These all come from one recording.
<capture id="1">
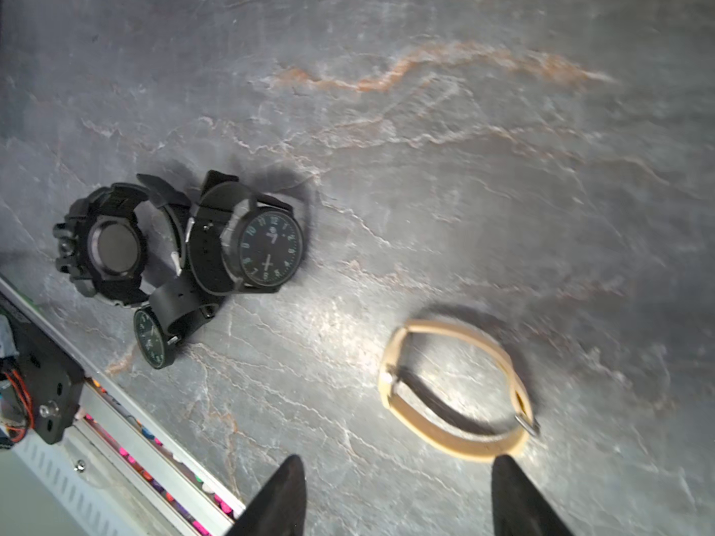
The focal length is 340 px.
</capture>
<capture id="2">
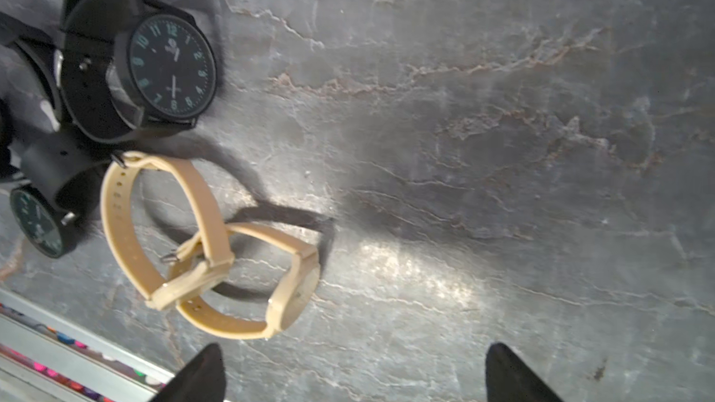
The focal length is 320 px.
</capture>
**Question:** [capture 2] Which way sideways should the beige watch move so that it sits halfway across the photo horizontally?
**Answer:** right

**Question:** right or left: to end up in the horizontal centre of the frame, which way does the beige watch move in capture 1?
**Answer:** left

